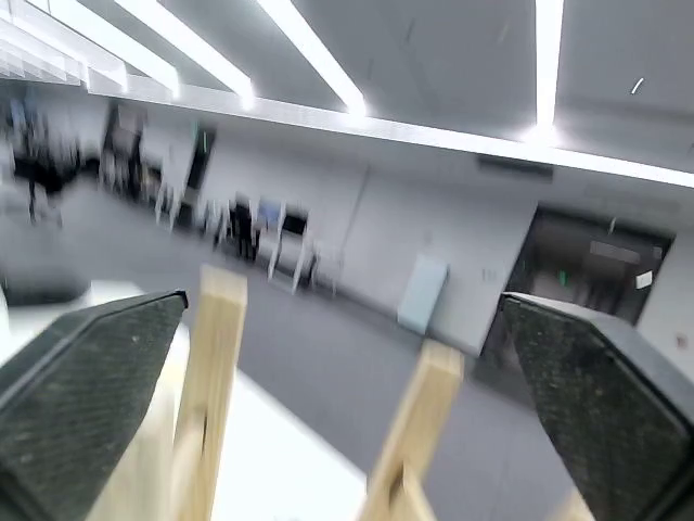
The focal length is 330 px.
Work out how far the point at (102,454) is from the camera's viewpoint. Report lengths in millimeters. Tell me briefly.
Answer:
The point at (102,454) has a depth from the camera of 73 mm.
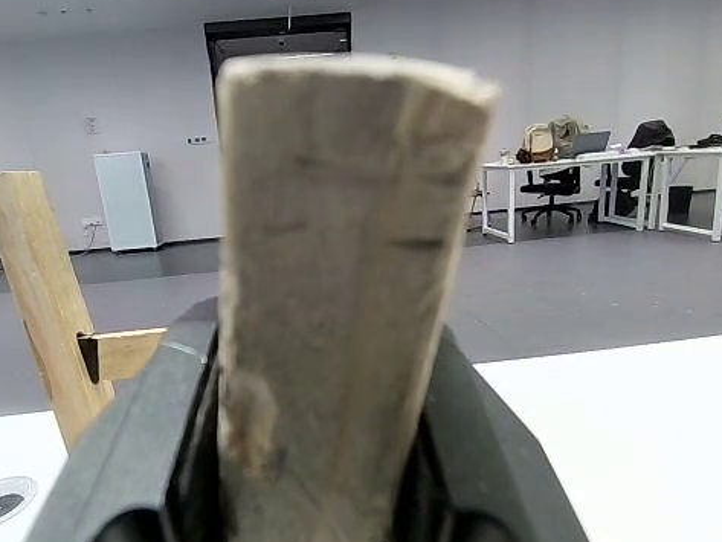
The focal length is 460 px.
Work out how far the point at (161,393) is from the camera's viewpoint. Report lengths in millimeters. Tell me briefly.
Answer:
The point at (161,393) has a depth from the camera of 61 mm.
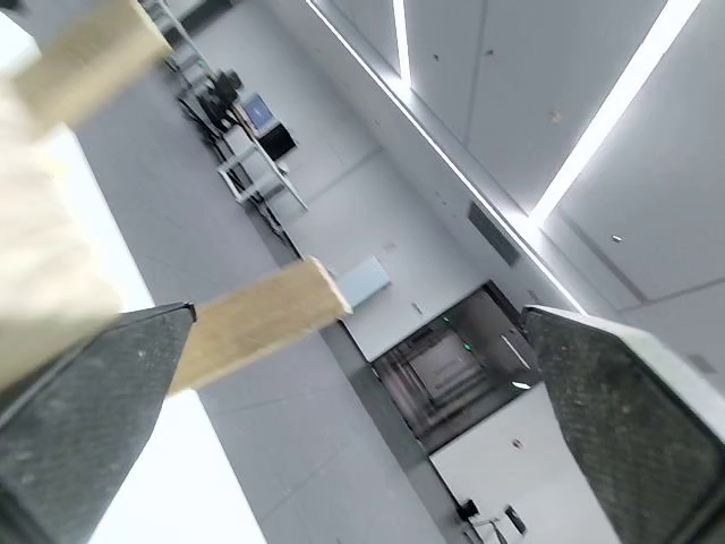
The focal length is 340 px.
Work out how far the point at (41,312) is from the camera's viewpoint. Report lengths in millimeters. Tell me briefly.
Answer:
The point at (41,312) has a depth from the camera of 71 mm.
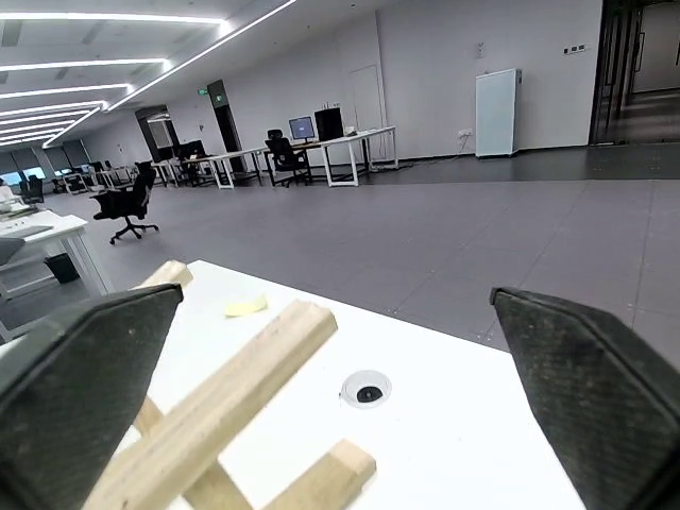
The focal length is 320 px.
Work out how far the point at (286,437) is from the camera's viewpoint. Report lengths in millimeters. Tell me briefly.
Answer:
The point at (286,437) has a depth from the camera of 343 mm.
